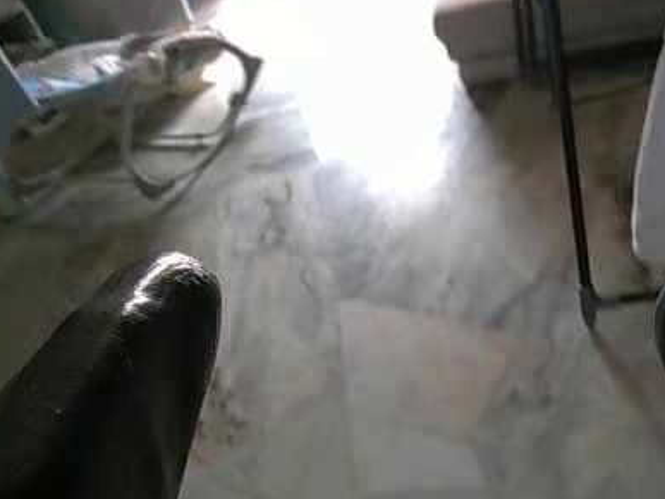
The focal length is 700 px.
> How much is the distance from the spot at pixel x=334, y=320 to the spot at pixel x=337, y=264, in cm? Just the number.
14.9
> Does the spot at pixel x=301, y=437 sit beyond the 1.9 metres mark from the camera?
No.
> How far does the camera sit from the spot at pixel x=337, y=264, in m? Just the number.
1.311
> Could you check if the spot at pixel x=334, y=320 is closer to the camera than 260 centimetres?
Yes.
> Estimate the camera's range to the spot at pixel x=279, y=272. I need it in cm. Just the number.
133.9
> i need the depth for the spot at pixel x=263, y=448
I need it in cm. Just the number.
103.2
